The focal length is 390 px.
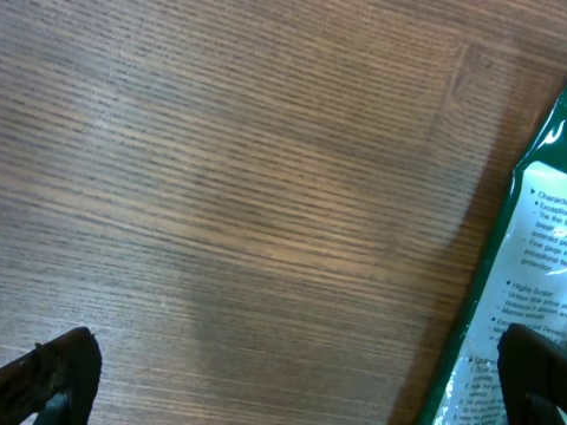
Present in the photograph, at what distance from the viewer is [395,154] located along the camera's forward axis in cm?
13.8

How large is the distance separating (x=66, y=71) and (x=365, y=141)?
0.336ft

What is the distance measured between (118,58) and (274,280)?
3.67 inches

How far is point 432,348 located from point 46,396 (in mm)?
137

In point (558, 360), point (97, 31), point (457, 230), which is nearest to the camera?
point (558, 360)

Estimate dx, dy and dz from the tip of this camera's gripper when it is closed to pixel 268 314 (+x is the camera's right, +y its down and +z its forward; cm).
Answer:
(-0.9, 0.6, 5.4)

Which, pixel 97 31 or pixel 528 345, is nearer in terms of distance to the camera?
pixel 528 345

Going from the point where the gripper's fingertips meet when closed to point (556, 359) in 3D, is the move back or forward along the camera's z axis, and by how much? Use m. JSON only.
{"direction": "back", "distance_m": 0.024}

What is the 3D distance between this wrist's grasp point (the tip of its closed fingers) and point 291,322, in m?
0.056

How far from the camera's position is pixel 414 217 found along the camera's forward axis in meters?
0.144

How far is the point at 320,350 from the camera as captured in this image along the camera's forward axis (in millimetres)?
154

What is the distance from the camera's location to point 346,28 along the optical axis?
12.8 centimetres

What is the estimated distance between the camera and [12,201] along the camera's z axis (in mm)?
134

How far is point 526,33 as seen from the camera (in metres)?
0.132

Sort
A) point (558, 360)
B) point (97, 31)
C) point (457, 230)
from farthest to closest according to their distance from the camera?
point (457, 230) > point (97, 31) > point (558, 360)

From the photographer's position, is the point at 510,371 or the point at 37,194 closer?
the point at 510,371

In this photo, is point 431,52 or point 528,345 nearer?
point 528,345

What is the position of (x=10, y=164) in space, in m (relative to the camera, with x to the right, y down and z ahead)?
(-0.092, -0.016, 0.132)

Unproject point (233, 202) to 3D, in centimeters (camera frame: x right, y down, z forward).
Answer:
(-1.8, -0.4, 13.9)

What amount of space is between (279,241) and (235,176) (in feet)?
0.094

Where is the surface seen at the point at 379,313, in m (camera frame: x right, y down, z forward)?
(0.039, 0.040, 0.152)

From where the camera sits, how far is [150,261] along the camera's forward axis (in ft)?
0.465

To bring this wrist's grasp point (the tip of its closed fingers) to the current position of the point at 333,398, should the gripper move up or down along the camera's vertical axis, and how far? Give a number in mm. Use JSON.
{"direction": "down", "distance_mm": 44}

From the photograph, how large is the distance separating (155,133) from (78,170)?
2.9cm

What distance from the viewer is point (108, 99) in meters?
0.129

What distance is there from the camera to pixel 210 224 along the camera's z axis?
0.460 ft

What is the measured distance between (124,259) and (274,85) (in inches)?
3.22
